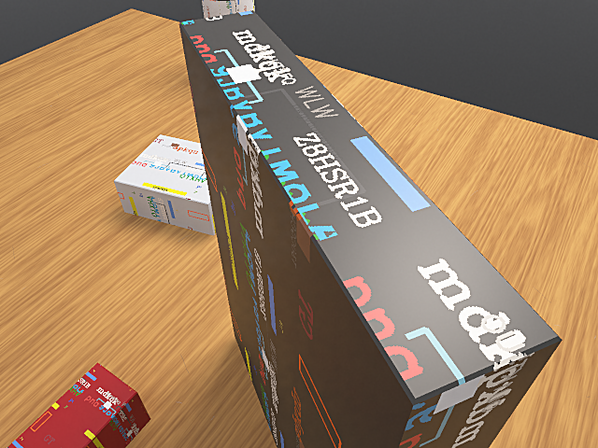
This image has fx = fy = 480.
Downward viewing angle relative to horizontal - 44°
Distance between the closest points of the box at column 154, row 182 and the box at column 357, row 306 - 11.8 cm
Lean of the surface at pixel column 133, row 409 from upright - 0°
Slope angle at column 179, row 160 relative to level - 0°
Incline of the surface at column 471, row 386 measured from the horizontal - 90°
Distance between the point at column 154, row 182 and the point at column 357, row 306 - 40.3 cm
